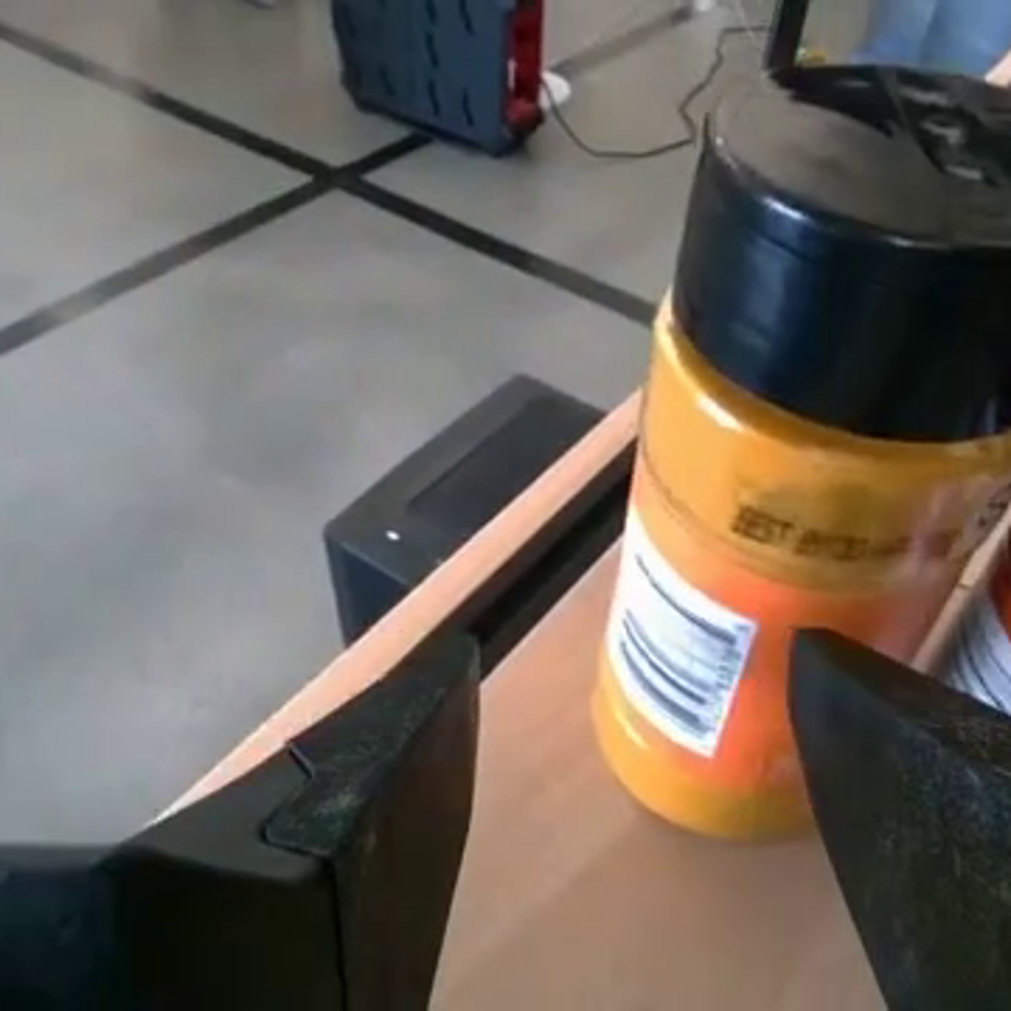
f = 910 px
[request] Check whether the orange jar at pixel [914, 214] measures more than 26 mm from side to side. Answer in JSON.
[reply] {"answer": true}
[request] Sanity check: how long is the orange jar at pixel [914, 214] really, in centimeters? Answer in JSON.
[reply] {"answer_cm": 11.4}
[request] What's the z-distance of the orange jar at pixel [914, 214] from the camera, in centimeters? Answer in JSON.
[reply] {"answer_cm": 8.3}
